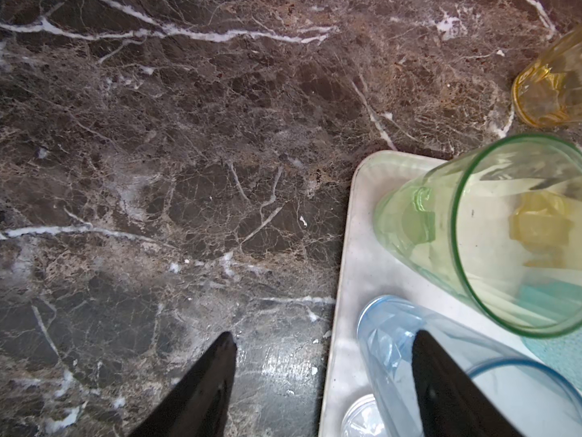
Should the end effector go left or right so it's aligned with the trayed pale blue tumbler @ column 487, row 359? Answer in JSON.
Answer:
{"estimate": "right"}
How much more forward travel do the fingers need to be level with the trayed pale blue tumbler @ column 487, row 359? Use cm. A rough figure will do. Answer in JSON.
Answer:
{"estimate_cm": 1}
